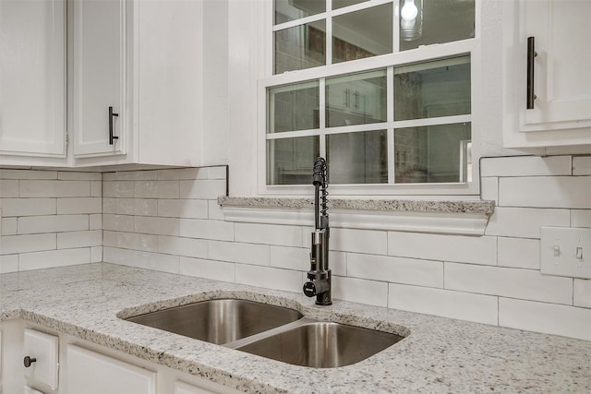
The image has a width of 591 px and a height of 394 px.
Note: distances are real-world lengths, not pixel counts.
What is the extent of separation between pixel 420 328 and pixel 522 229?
37cm

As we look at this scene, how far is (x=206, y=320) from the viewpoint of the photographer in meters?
1.69

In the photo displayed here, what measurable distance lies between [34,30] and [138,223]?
931 mm

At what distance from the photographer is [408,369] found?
965mm

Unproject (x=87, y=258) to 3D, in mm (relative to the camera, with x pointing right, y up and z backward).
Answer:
(-1070, -318, -2436)

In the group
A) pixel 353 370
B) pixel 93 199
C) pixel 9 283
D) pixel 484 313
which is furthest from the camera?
pixel 93 199

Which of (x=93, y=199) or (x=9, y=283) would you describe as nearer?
(x=9, y=283)

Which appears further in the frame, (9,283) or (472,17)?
(9,283)

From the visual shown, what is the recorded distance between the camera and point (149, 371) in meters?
1.15

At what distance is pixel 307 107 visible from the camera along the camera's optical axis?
184 centimetres

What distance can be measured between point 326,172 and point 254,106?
58cm

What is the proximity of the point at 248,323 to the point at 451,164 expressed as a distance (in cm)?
87

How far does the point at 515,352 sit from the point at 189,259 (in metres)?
1.37

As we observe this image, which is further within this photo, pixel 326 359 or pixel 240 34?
pixel 240 34

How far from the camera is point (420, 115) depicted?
1.55m

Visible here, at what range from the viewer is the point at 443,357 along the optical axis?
1.03 metres

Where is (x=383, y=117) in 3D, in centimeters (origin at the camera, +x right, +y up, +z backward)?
(30, 27, -164)

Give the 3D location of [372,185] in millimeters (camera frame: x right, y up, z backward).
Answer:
(264, 38, -1621)

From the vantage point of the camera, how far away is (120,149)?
180 centimetres

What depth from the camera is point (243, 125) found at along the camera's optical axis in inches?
75.3

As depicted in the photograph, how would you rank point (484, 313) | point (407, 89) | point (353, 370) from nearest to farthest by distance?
point (353, 370) → point (484, 313) → point (407, 89)

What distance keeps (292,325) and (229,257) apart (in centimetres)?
59

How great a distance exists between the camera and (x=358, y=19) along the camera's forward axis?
1720 mm
